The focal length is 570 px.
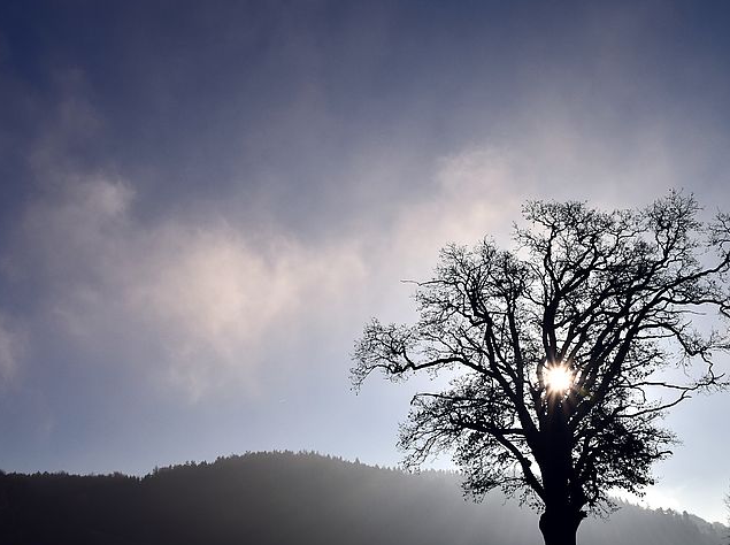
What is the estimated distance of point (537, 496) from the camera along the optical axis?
99.8 feet

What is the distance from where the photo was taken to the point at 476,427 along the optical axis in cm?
2940

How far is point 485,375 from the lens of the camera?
101 feet

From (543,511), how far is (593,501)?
11.6 feet

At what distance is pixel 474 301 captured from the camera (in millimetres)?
31351

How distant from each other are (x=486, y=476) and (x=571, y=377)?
22.2 feet

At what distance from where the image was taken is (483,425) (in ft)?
96.7

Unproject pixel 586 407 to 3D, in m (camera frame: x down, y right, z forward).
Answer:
(6.80, 10.98, 28.70)

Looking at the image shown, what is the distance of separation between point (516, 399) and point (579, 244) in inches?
346

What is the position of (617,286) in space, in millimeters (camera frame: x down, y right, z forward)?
(851, 12771, 29856)

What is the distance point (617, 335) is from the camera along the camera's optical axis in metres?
30.0

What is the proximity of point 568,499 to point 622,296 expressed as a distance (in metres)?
10.6

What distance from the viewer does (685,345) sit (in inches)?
1175

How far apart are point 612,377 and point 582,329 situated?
282 cm

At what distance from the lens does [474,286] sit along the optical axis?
3132 cm

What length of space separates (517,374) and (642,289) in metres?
7.52

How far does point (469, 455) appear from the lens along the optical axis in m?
29.7

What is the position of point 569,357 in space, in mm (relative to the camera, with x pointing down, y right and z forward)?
(4523, 10652, 30363)
